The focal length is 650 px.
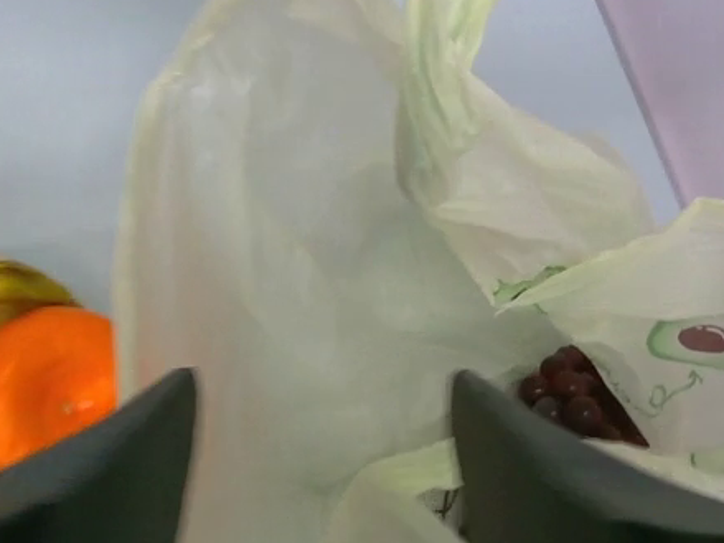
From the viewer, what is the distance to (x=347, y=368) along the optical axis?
0.367 meters

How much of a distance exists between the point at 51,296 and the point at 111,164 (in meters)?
0.099

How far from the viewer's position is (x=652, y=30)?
1.865ft

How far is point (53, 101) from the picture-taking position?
0.335 metres

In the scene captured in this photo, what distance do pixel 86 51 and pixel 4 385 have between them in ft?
0.665

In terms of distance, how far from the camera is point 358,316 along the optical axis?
0.379 m

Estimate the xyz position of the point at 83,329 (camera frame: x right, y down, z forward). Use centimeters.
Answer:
(-11.3, 2.3, 25.3)

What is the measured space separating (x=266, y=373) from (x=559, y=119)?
321 millimetres

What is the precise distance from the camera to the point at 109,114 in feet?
1.139

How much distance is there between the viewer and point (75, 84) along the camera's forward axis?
1.126 ft

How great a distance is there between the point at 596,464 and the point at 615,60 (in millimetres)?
562

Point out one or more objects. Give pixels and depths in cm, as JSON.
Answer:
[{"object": "grapes", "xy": [581, 391], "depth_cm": 38.0}, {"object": "bag", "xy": [287, 240], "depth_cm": 36.5}]

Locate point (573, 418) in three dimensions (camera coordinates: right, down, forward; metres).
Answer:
(0.119, 0.083, 0.369)

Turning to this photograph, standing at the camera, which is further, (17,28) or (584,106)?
(584,106)

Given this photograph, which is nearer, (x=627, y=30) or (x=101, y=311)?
(x=101, y=311)

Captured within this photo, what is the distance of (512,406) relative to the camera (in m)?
0.118

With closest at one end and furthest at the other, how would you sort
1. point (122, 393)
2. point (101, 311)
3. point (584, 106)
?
point (122, 393) → point (101, 311) → point (584, 106)

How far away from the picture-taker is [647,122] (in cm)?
57.4
